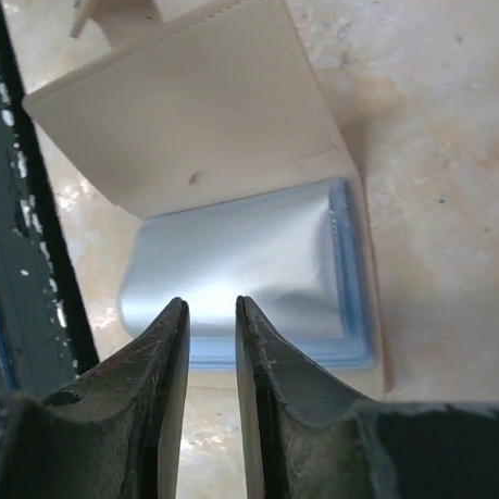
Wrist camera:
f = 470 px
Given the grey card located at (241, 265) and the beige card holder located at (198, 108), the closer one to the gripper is the grey card.
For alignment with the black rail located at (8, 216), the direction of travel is left.
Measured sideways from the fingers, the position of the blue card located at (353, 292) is 4.9 cm to the right.
